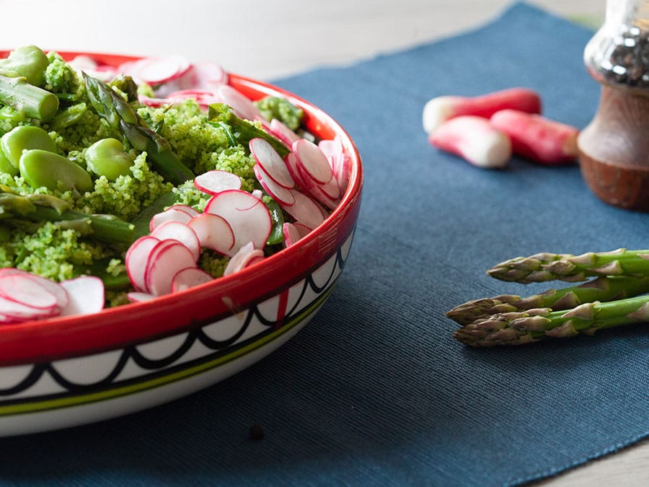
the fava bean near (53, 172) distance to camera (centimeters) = 36.1
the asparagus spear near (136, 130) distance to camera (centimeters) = 38.3
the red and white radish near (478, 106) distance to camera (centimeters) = 58.7
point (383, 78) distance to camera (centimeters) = 64.0
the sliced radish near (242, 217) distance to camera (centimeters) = 36.8
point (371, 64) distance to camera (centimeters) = 65.8
